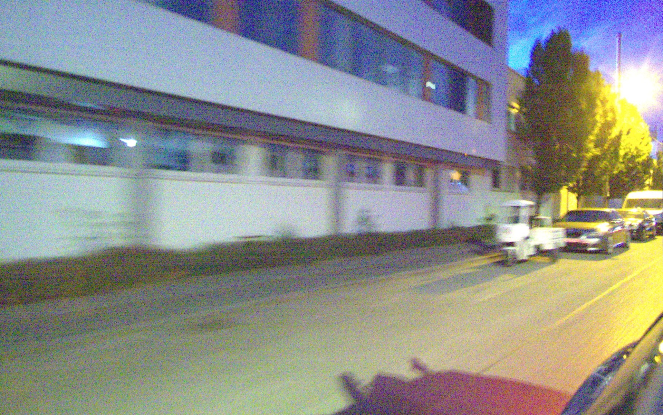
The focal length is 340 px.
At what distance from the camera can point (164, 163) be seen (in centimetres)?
790

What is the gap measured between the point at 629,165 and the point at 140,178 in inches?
1338

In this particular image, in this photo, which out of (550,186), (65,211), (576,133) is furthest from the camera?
(550,186)

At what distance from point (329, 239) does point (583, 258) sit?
7380mm

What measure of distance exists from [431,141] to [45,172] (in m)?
11.4

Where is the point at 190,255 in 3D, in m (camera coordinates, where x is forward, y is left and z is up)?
(7.57, 3.03, -1.09)

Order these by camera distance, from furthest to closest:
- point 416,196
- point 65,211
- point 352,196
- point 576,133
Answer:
point 576,133 → point 416,196 → point 352,196 → point 65,211

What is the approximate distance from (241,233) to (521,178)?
18.3 metres

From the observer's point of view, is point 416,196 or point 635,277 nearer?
point 635,277

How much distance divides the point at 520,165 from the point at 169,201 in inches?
786

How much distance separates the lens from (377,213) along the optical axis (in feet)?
41.1

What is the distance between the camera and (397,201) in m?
13.2

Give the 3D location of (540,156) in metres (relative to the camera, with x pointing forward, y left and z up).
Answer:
(18.09, -11.27, 2.38)

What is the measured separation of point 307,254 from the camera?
312 inches

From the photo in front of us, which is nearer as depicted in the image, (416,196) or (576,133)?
(416,196)

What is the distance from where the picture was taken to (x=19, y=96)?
20.5 feet

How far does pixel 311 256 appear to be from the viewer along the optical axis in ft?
25.9

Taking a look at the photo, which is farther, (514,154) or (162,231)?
(514,154)

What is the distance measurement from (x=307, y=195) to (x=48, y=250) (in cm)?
623

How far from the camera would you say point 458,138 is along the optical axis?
46.5 feet

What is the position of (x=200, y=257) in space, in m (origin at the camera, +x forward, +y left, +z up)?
(6.67, 2.46, -1.00)

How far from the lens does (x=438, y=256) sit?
32.5 ft

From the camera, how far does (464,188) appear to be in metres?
16.6
